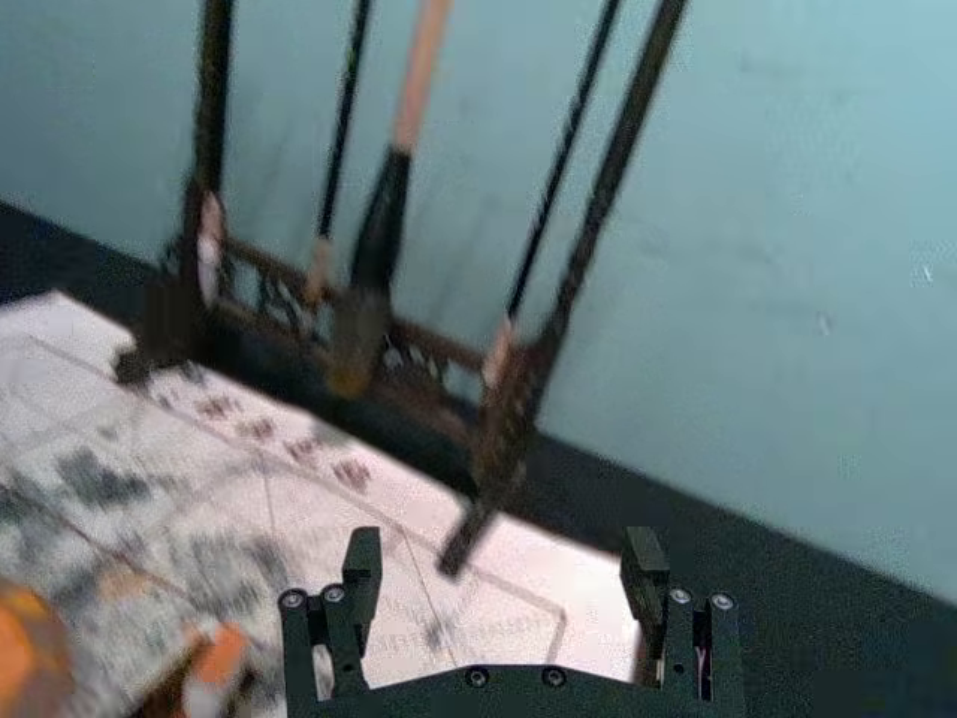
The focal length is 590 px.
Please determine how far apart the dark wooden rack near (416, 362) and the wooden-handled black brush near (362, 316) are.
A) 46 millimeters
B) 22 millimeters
A
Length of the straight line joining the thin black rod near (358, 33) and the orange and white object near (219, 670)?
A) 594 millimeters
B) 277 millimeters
B
